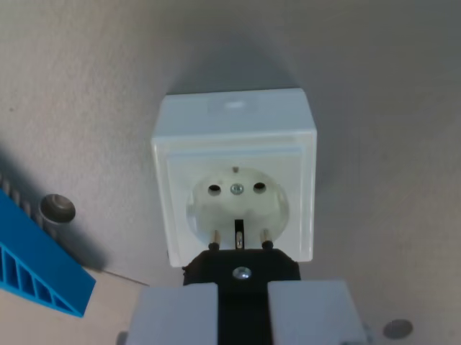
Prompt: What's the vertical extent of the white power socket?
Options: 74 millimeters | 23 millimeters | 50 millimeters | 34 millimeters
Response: 50 millimeters

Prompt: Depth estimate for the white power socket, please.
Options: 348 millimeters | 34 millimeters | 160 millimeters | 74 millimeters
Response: 160 millimeters

